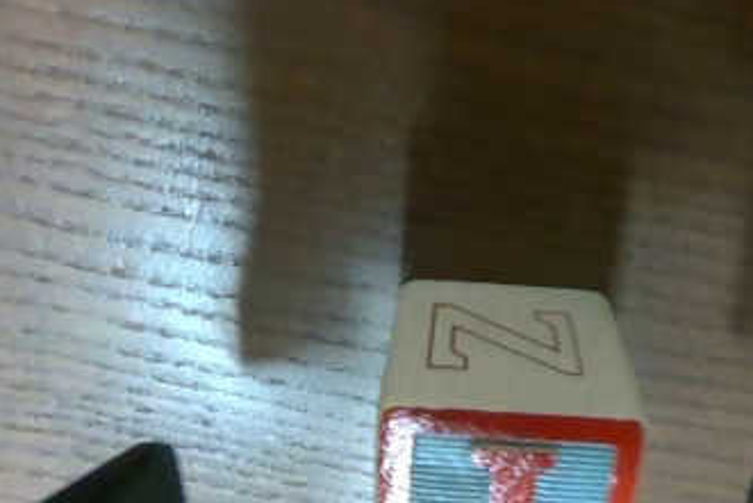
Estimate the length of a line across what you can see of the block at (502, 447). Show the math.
Actual span ~ 2.9 cm
Opposite edges: (379, 439), (640, 457)
Span in pixels = sqrt((640 - 379)**2 + (457 - 439)**2) = 262 px
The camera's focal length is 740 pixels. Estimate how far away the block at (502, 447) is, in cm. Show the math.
Depth = focal length * actual span / span in pixels = 740 * 2.9 / 262 = 8.2 cm
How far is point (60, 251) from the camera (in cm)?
10.6
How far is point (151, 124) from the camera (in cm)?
9.9
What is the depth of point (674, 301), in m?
0.108
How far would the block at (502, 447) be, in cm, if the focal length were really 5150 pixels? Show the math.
Depth = focal length * actual span / span in pixels = 5150 * 2.9 / 262 = 57.0 cm
